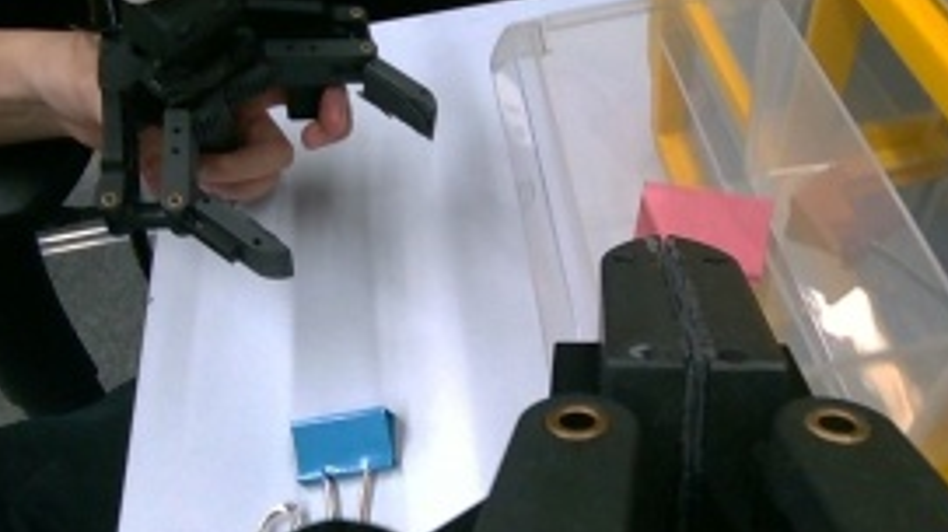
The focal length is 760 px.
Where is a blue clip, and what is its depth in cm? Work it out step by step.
Location: (344, 442)
Edges: (298, 452), (392, 438)
Apparent size = sqrt((392 - 298)^2 + (452 - 438)^2) = 95 px
Real size ≈ 4.1 cm
Distance from the camera = focal length * real size / apparent size = 760 * 4.1 / 95 = 32.8 cm
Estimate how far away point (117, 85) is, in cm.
30.5
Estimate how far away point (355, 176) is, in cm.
45.1
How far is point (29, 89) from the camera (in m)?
0.368
